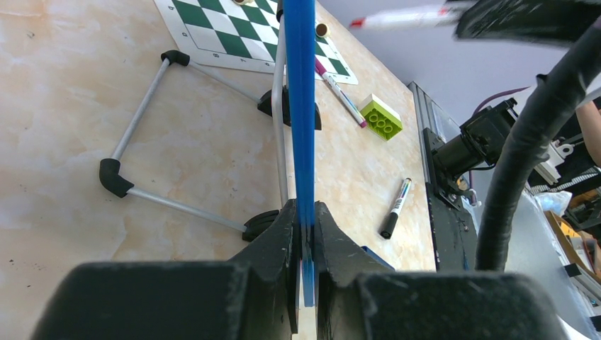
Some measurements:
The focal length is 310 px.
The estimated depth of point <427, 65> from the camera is 75.6 cm.
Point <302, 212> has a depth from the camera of 10.7 cm.
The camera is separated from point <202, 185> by 22.8 cm.
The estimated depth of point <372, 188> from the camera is 38.1 cm.
